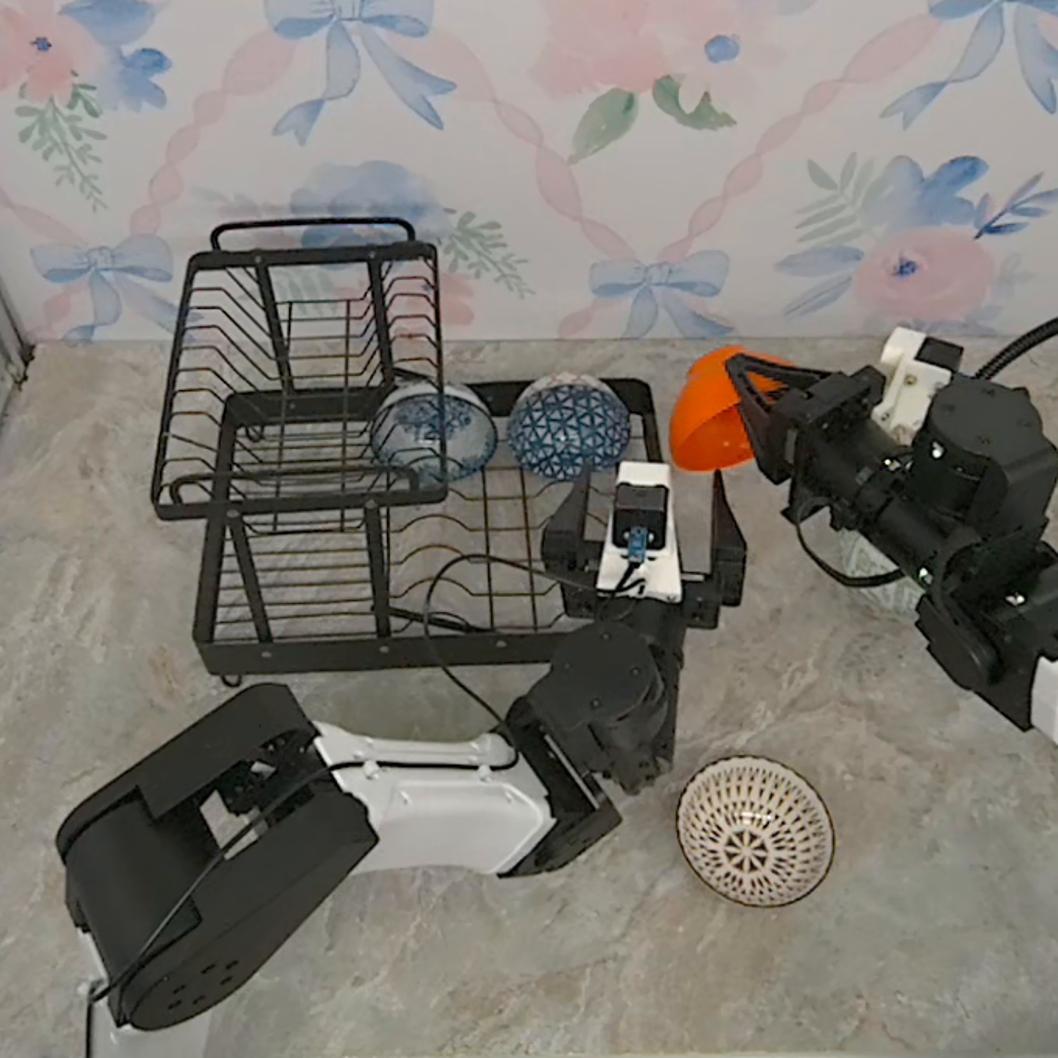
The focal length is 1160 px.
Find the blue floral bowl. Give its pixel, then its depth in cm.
(431, 434), 111.5 cm
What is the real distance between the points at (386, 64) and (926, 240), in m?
0.555
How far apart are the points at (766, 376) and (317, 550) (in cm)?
47.8
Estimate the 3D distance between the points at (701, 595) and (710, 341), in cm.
58.2
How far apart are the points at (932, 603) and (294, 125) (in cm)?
71.8
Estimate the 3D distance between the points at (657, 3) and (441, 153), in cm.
23.7
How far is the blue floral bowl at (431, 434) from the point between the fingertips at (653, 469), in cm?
36.8
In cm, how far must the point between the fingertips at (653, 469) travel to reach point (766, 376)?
9.8
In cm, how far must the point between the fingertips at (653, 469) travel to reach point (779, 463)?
10.2
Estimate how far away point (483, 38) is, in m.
0.996
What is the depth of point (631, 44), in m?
1.000
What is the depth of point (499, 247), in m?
1.164
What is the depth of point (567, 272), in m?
1.185
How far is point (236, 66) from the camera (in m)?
1.009
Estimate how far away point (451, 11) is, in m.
0.976
